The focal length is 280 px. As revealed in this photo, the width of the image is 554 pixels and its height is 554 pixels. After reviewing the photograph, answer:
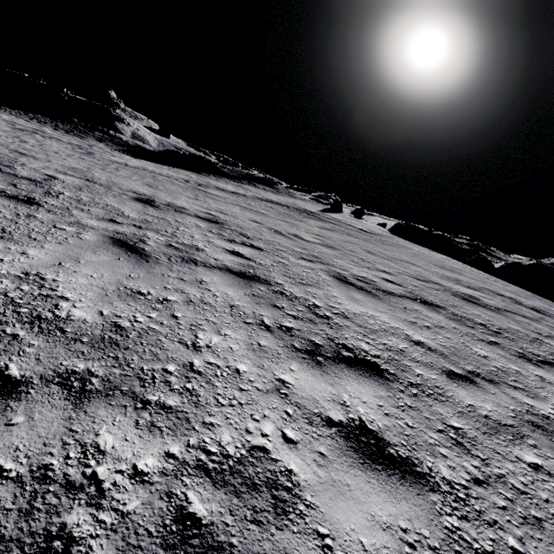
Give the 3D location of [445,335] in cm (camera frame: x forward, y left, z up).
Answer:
(446, -271, -94)

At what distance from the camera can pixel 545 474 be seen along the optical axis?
2.10 metres

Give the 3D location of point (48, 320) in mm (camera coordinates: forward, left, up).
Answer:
(2094, 1731, -330)

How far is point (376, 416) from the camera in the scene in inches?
84.9

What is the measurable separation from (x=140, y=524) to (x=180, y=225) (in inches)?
229

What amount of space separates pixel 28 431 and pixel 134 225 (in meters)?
4.46

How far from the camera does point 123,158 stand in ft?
70.7

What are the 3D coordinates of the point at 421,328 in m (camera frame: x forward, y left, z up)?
(4.44, -2.31, -0.83)

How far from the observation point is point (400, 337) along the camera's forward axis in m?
3.84

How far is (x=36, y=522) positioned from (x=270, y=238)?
730 centimetres

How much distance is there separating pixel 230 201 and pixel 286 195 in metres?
19.4

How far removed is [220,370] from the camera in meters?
2.13

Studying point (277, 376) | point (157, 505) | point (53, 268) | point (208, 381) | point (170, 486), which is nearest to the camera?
point (157, 505)

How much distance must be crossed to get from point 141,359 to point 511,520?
2.54 meters

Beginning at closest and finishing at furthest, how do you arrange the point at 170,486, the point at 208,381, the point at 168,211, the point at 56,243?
1. the point at 170,486
2. the point at 208,381
3. the point at 56,243
4. the point at 168,211

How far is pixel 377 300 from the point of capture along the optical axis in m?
5.20

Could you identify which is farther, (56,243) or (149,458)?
(56,243)

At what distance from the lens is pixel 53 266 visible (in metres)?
2.88

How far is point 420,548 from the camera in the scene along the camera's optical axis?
135 centimetres

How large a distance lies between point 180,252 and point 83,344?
2.68 metres

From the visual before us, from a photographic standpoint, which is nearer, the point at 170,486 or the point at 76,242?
the point at 170,486

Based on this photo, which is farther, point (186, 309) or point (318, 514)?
point (186, 309)

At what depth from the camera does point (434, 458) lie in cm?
193
